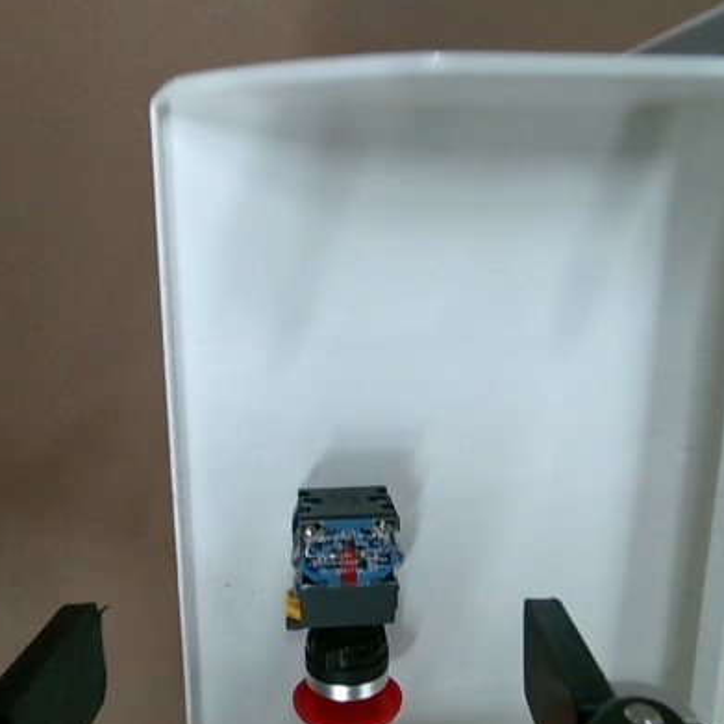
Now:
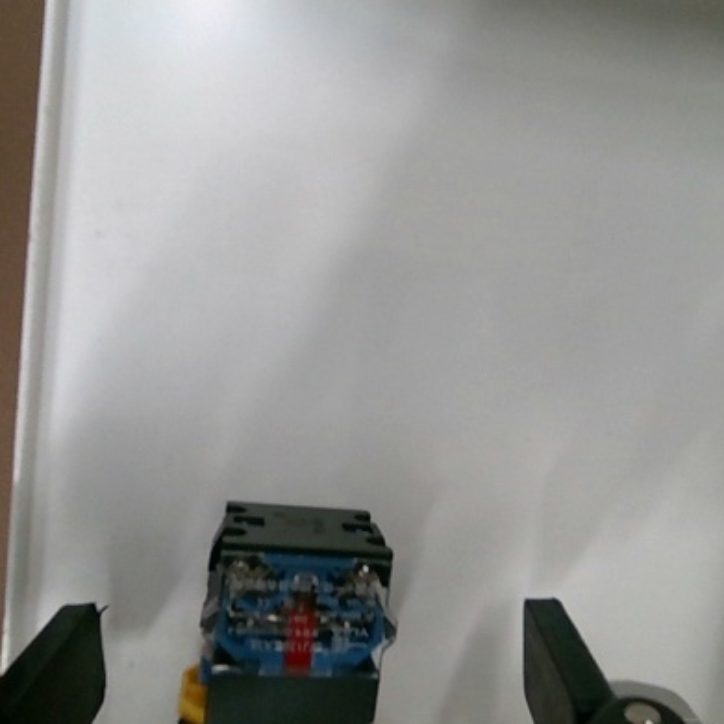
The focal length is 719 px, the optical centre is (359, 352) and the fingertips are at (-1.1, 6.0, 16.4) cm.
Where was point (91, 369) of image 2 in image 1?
[206, 419]
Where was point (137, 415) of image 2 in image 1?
[238, 443]
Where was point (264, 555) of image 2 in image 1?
[323, 521]
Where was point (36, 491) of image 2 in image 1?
[184, 493]
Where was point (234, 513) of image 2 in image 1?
[303, 497]
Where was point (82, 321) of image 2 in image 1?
[196, 393]
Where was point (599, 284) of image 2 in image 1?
[515, 327]
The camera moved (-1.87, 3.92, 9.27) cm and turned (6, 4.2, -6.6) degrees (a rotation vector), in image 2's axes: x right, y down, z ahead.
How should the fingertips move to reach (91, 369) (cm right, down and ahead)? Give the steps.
Same point in image 1: (206, 419)
Lens distortion: small
Without the rotation = (206, 419) rotated by (-6, -4.2, 6.6) degrees = (136, 476)
Shift in y = 476 - 369 = 107 px
Pixels from centre = 476 - 352 = 124 px
Depth = (focal length * move down - pixels from centre * move ahead) / shift = (719 * 3.92 - 124 * 9.27) / 107 = (2818.48 - 1149.48) / 107 = 1669 / 107 = 15.6 cm
Right of the camera = (x - centre x) * depth / focal length = (91 - 359) * 15.6 / 719 = -5.8 cm
Down from the camera = (y - centre y) * depth / focal length = (369 - 352) * 15.6 / 719 = 0.4 cm
Offset = (right, down, depth) - fingertips = (-5.8, 0.4, 15.6) - (-1.1, 6.0, 16.4) = (-4.7, -5.6, -0.8) cm
Between the fingers? no
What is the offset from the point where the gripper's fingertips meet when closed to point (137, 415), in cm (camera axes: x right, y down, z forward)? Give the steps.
Same point in image 1: (238, 443)
Lens distortion: small
Without the rotation = (238, 443) rotated by (-6, -4.2, 6.6) degrees = (166, 505)
Shift in y = 505 - 415 = 90 px
Pixels from centre = 505 - 352 = 153 px
Depth = (focal length * move down - pixels from centre * move ahead) / shift = (719 * 3.92 - 153 * 9.27) / 90 = (2818.48 - 1418.31) / 90 = 1400.17 / 90 = 15.6 cm
Right of the camera = (x - centre x) * depth / focal length = (137 - 359) * 15.6 / 719 = -4.8 cm
Down from the camera = (y - centre y) * depth / focal length = (415 - 352) * 15.6 / 719 = 1.4 cm
Offset = (right, down, depth) - fingertips = (-4.8, 1.4, 15.6) - (-1.1, 6.0, 16.4) = (-3.7, -4.6, -0.8) cm
Between the fingers? no
